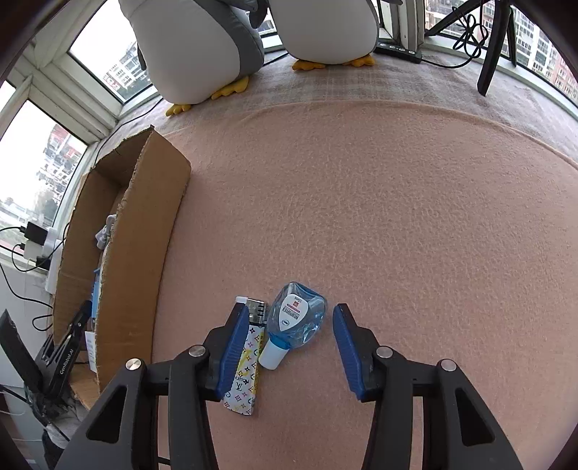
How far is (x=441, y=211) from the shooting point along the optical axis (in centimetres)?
12.6

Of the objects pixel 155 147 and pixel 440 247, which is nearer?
pixel 440 247

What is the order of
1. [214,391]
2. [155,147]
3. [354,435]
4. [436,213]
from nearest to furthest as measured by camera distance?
[214,391] < [354,435] < [436,213] < [155,147]

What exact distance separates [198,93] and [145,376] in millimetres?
325

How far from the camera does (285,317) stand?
11.6 centimetres

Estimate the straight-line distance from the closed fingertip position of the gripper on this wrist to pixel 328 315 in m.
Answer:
0.023

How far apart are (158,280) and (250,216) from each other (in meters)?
0.100

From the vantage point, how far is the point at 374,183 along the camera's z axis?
0.481 ft

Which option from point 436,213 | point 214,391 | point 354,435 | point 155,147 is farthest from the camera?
point 155,147

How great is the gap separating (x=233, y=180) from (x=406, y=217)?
14.2cm

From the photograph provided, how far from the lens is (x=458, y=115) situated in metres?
0.140

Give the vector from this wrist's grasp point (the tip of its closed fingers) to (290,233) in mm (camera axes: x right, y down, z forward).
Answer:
(-1, -49, 24)

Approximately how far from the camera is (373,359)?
0.073 metres

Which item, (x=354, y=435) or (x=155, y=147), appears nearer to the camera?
(x=354, y=435)

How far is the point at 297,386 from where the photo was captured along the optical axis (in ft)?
0.404

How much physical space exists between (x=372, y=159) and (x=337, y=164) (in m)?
0.028

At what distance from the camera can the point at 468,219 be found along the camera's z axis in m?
0.119

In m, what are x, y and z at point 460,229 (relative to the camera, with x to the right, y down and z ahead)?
(0.116, -0.015, 0.119)

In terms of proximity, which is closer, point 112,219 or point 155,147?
point 155,147

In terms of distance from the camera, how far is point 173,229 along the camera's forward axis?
0.189 metres

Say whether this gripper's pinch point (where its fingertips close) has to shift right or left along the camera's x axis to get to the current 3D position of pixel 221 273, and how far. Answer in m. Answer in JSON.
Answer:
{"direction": "left", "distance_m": 0.052}

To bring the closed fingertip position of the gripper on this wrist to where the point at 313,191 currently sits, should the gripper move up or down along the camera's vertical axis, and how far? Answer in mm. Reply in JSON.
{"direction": "up", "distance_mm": 80}

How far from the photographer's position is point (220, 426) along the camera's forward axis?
4.97 inches

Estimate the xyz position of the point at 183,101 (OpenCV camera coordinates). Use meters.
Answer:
(-0.157, -0.221, 0.246)

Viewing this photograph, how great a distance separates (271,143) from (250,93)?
0.116m

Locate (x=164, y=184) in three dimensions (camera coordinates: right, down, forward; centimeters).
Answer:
(-10.9, -5.8, 16.6)

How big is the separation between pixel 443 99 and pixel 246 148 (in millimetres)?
215
